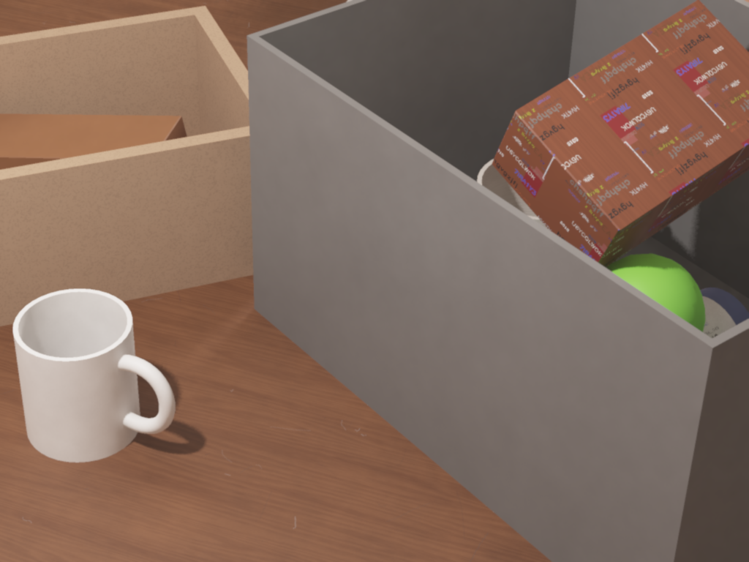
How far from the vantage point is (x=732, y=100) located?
1.023 meters

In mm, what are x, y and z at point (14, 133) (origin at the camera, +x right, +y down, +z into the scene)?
(-268, -110, 1227)

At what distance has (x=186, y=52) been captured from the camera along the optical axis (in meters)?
1.311

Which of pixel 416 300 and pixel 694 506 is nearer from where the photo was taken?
pixel 694 506

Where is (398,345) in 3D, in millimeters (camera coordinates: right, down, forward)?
(15, 41, 1044)

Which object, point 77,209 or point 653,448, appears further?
point 77,209

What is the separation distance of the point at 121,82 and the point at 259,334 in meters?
0.268

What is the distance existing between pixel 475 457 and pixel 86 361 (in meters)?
0.246

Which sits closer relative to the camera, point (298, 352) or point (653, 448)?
point (653, 448)

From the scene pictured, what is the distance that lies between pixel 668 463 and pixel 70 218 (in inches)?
18.61

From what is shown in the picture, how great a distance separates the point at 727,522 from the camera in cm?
91.2

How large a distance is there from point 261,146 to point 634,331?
1.118ft

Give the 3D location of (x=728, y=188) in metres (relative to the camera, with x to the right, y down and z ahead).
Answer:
(0.254, -0.066, 1.180)

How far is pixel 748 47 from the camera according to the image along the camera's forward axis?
1.117m

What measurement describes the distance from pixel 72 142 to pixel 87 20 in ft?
1.212

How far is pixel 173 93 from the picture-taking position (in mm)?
1327

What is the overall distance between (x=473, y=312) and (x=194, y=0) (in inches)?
28.22

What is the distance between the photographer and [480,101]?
1225mm

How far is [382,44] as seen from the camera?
44.52 inches

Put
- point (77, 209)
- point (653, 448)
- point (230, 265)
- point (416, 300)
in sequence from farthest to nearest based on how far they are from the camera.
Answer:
point (230, 265) → point (77, 209) → point (416, 300) → point (653, 448)

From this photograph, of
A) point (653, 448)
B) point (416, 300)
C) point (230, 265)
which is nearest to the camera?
point (653, 448)

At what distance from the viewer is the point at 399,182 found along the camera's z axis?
97.6 cm

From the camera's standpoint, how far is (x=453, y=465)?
3.421ft
